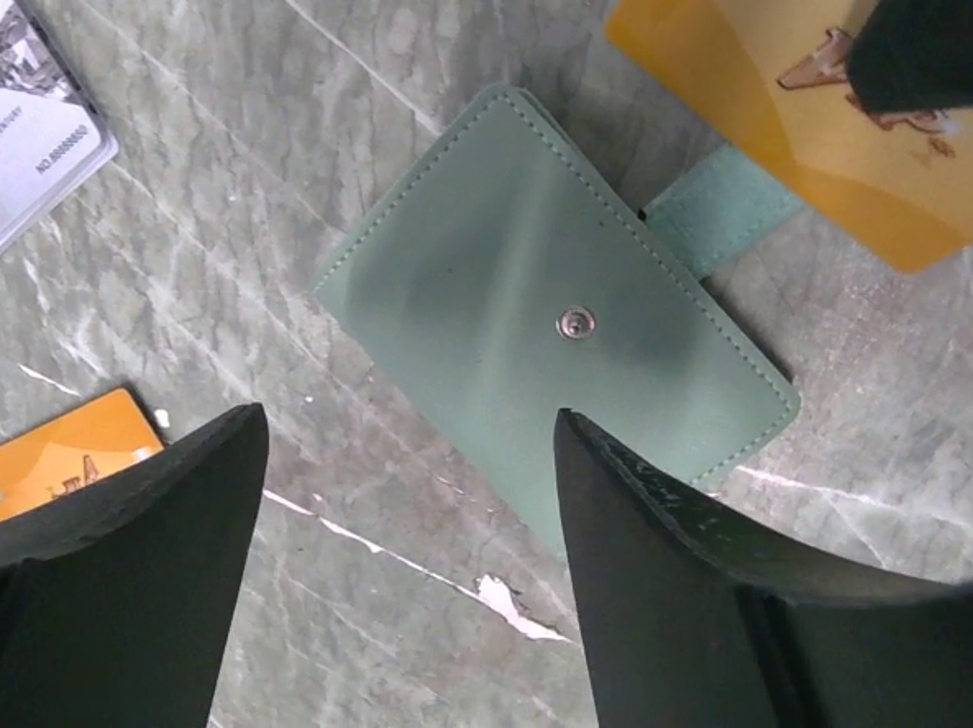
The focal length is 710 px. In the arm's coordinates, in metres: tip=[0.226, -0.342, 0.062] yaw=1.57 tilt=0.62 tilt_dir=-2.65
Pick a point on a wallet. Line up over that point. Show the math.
Wallet: at (530, 304)
Spot straight below the gripper: (457, 364)
Error right in the picture ≈ 0.018 m
Error up in the picture ≈ 0.018 m
Picture right, in the arm's axes = (cos(yaw), sin(yaw)) = (cos(1.57), sin(1.57)) = (0.001, 1.000)
Picture up, in the arm's axes = (-sin(yaw), cos(yaw)) = (-1.000, 0.001)
Move = error right * picture right + error up * picture up = 0.018 * (0.001, 1.000) + 0.018 * (-1.000, 0.001) = (-0.018, 0.018) m
Target = tip + move = (0.226, -0.342) + (-0.018, 0.018) = (0.208, -0.324) m
Distance to move = sqrt((-0.018)^2 + 0.018^2) = 0.025 m
Lined up to begin with (within 0.02 m)? 0.025 >= 0.02, so no
